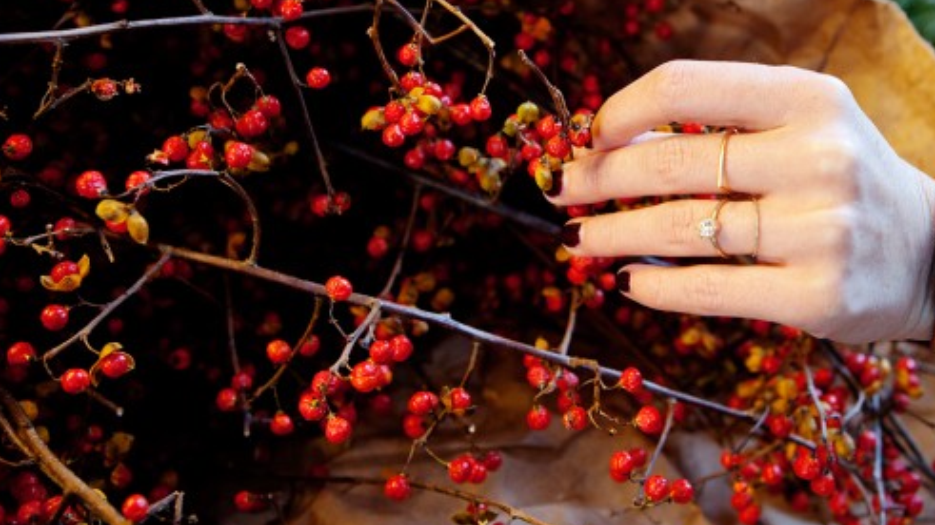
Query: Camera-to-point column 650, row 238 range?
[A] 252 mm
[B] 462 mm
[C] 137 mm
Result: B
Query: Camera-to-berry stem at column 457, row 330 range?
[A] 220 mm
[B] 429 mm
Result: B
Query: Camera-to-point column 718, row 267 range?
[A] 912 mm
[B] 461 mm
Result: B
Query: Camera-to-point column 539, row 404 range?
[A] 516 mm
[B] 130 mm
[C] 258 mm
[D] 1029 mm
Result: A
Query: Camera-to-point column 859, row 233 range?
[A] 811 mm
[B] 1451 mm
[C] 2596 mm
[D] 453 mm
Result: D
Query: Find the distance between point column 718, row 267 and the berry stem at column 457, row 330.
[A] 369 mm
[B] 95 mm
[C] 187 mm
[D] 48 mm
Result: B
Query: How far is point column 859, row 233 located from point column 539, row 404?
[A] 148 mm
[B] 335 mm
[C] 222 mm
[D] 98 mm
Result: A
